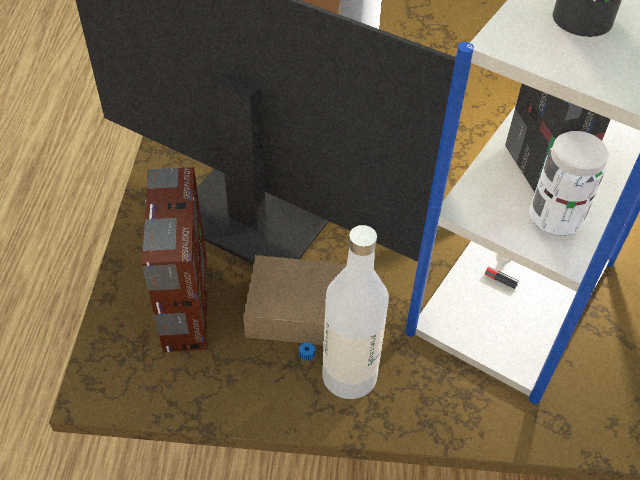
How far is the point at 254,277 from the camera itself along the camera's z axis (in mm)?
1159

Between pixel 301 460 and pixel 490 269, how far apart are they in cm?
101.0

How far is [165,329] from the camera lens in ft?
3.597

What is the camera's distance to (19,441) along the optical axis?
2045mm

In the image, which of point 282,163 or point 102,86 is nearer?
point 282,163

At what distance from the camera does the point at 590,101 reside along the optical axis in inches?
29.28

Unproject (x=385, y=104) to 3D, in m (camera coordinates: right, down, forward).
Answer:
(0.079, -0.164, 0.981)

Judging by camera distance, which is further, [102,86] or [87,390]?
[102,86]

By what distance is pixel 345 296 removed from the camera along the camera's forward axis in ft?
3.102

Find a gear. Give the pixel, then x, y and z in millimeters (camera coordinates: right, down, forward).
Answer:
(306, 351), at (-19, 155, 1131)

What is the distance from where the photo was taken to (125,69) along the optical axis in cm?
121.1

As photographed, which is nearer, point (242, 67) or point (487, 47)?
point (487, 47)

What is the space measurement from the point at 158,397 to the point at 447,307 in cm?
42.8

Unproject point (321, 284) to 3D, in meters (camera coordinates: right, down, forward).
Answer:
(0.002, 0.063, 1.153)

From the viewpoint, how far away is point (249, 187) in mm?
1203

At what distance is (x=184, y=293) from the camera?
103.7 cm

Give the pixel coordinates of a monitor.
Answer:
(278,114)

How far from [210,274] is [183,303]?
0.584ft

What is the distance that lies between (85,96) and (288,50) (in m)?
2.052
